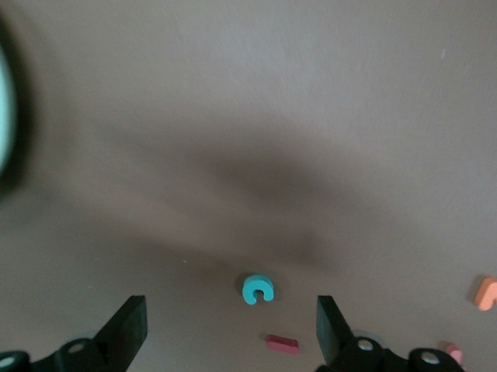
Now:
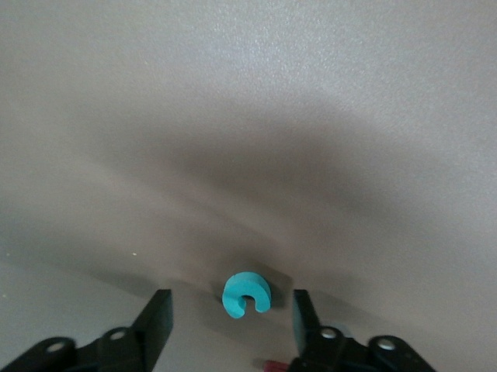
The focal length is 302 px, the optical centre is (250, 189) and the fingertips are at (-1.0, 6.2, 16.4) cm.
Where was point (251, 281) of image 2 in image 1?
[261, 280]
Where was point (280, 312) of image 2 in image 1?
[279, 301]
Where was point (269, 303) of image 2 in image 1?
[273, 294]
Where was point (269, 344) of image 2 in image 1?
[271, 322]
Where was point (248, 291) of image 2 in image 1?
[259, 287]
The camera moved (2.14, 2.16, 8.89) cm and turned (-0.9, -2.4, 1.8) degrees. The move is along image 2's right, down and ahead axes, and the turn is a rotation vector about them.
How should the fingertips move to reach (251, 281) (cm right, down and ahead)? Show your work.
Same point in image 1: (261, 280)
Lens distortion: small
Without the rotation = (261, 280) rotated by (0.9, 2.4, -1.8) degrees = (276, 274)
Disparity in x = 276 − 251 = 25 px
Pixels from centre = 276 − 250 = 26 px
Depth = (focal length × move right − pixels from centre × move ahead) ÷ disparity = (302 × 2.14 − 26 × 8.89) ÷ 25 = (646.28 − 231.14) ÷ 25 = 415.14 ÷ 25 = 16.6 cm
Right of the camera = (x − centre x) × depth ÷ focal length = (251 − 250) × 16.6 ÷ 302 = 0.1 cm
Down from the camera = (y − centre y) × depth ÷ focal length = (281 − 189) × 16.6 ÷ 302 = 5.1 cm
From the fingertips = (right, down, depth) − fingertips = (0.1, 5.1, 16.6) − (-1.0, 6.2, 16.4) = (1.1, -1.1, 0.2) cm
Between the fingers? maybe
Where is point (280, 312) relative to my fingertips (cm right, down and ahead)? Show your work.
Same point in image 1: (279, 301)
Lens distortion: small
Without the rotation = (279, 301) rotated by (0.9, 2.4, -1.8) degrees = (295, 295)
Disparity in y = 295 − 312 = -17 px
Pixels from centre = 295 − 189 = 106 px
Depth = (focal length × move down − pixels from centre × move ahead) ÷ disparity = (302 × 2.16 − 106 × 8.89) ÷ (-17) = (652.32 − 942.34) ÷ (-17) = -290.02 ÷ (-17) = 17.1 cm
Right of the camera = (x − centre x) × depth ÷ focal length = (280 − 250) × 17.1 ÷ 302 = 1.7 cm
Down from the camera = (y − centre y) × depth ÷ focal length = (312 − 189) × 17.1 ÷ 302 = 7.0 cm
From the fingertips = (right, down, depth) − fingertips = (1.7, 7.0, 17.1) − (-1.0, 6.2, 16.4) = (2.7, 0.8, 0.7) cm
Between the fingers? maybe
